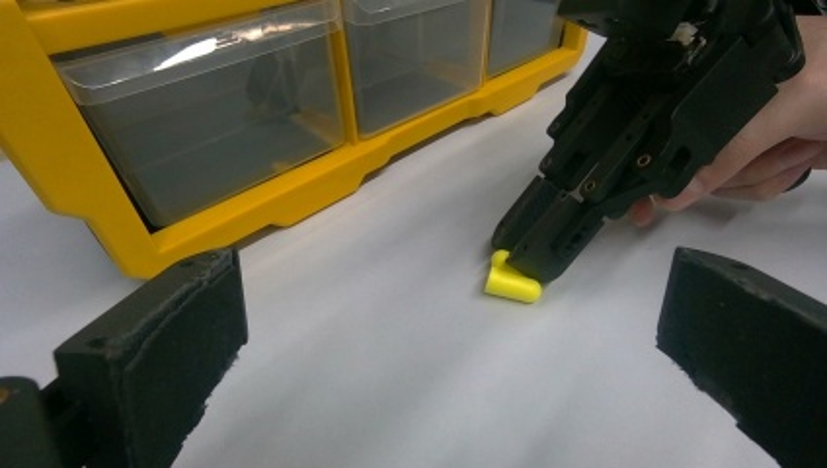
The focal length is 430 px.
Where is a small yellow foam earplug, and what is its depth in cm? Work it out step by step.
Location: (510, 285)
Edges: (491, 271), (536, 281)
Apparent size = sqrt((536 - 491)^2 + (281 - 271)^2) = 46 px
Real size: about 2.1 cm
Distance = focal length * real size / apparent size = 430 * 2.1 / 46 = 19.6 cm
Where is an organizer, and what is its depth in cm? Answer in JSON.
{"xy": [205, 116], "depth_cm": 18.8}
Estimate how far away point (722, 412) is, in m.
0.15
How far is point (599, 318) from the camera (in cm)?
18.9
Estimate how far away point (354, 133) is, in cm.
24.9
